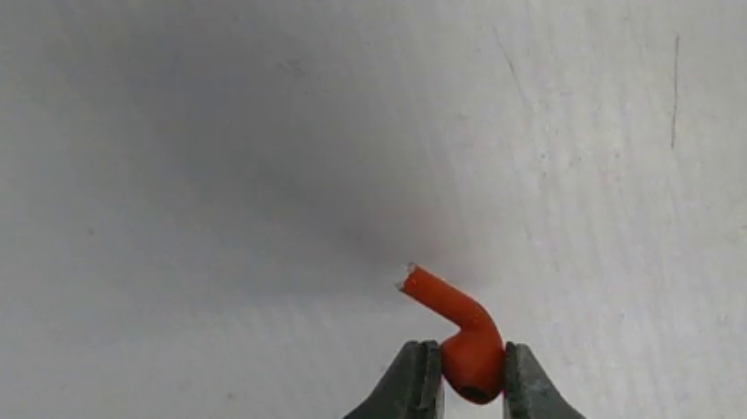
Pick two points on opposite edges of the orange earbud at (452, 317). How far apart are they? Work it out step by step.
Actual size ≈ 3.1 cm
Opposite edges: (429, 272), (494, 398)
Apparent size = √((494 − 429)² + (398 − 272)²) = 142 px
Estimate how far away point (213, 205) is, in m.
0.148
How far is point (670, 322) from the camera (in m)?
0.180
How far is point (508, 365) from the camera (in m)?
0.127
